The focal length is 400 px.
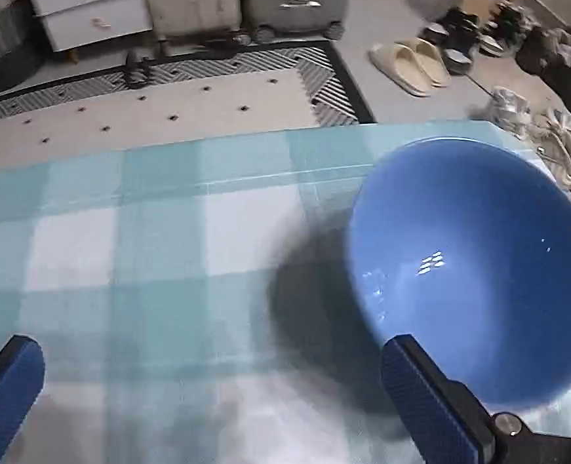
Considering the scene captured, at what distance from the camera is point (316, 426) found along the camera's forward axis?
0.717ft

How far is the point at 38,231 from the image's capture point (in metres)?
0.29

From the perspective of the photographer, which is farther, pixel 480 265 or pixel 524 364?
pixel 480 265

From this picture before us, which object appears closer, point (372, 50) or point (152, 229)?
point (152, 229)

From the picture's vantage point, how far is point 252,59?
3.834 feet

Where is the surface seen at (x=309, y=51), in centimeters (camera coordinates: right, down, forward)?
(9.2, -57.2, 120.2)

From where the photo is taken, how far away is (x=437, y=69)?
114.4 centimetres

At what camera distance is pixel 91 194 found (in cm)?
30.9

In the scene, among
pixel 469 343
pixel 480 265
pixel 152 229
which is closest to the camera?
pixel 469 343

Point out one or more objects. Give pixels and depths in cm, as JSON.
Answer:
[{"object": "table", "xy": [156, 244], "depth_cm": 28.4}, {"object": "teal checked cloth", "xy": [98, 258], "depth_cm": 27.6}, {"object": "blue bowl", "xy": [478, 271], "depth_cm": 26.1}]

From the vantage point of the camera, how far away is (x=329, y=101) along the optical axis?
1.05 m

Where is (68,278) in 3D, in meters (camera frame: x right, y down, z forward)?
(-0.158, 0.035, 0.265)

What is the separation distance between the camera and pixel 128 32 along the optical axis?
1117 mm

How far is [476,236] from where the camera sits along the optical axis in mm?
260

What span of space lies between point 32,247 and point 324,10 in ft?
3.88

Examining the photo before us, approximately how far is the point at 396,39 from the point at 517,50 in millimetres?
508

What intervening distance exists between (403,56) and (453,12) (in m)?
0.35

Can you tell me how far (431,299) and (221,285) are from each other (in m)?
0.14
